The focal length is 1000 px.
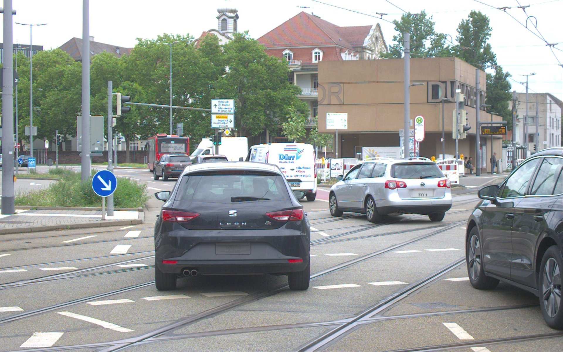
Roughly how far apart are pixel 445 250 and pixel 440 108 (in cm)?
4858

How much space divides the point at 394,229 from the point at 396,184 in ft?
7.23

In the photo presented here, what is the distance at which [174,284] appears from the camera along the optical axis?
10.7 m

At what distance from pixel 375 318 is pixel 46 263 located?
6372 mm

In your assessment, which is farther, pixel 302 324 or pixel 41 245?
pixel 41 245

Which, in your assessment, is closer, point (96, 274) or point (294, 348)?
point (294, 348)

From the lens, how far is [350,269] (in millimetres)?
13445

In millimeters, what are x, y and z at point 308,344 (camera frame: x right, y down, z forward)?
(234, 1388, 8177)

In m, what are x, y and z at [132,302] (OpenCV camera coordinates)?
(-1.52, 1.34, 10.36)

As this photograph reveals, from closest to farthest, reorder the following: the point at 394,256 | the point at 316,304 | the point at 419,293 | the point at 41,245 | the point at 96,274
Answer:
the point at 316,304
the point at 419,293
the point at 96,274
the point at 394,256
the point at 41,245

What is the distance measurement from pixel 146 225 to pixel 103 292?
11.3m

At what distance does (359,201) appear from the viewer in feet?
80.2

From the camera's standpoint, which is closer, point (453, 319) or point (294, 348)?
point (294, 348)

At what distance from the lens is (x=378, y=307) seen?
402 inches

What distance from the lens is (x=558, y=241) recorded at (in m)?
8.91

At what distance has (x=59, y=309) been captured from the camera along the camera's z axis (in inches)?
391

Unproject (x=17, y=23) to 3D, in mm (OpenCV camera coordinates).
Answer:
(-6840, -3875, 26232)

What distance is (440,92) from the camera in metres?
63.8

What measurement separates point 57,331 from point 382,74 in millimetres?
57392

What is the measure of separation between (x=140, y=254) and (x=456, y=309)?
6.57 meters

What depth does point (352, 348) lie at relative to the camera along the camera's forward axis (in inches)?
316

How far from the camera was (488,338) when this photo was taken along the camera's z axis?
8470mm

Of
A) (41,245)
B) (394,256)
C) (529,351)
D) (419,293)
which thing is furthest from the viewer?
(41,245)
